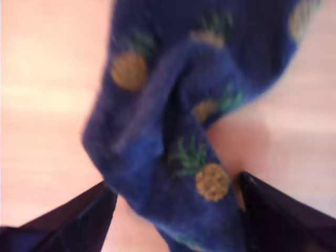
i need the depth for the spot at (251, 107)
0.121 m
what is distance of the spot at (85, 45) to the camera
0.118 m
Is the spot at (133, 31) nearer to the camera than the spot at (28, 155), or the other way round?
the spot at (133, 31)
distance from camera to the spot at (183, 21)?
0.104 m
